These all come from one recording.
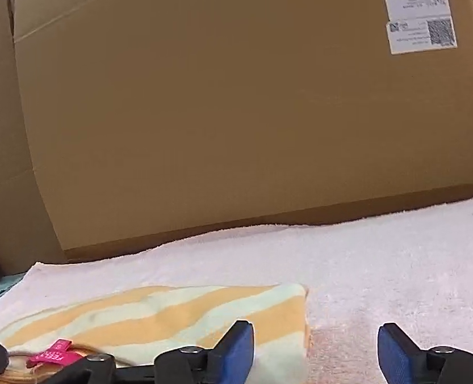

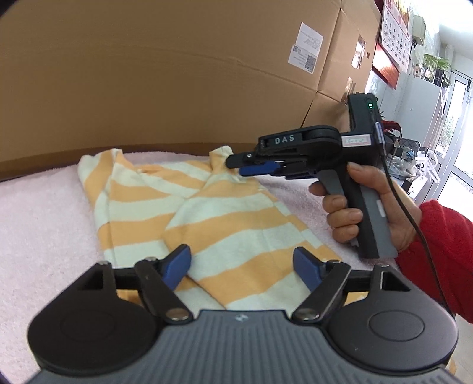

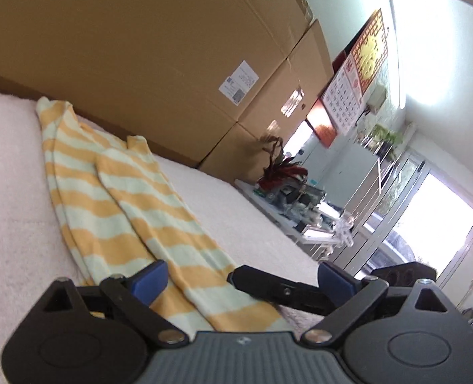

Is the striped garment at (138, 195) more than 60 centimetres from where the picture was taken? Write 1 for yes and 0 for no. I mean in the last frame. 0
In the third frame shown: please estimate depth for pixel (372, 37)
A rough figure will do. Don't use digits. Eighty-four centimetres.
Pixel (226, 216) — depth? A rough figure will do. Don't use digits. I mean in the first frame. Fifty-seven centimetres.
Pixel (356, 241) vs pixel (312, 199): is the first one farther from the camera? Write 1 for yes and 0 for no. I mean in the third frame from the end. 0
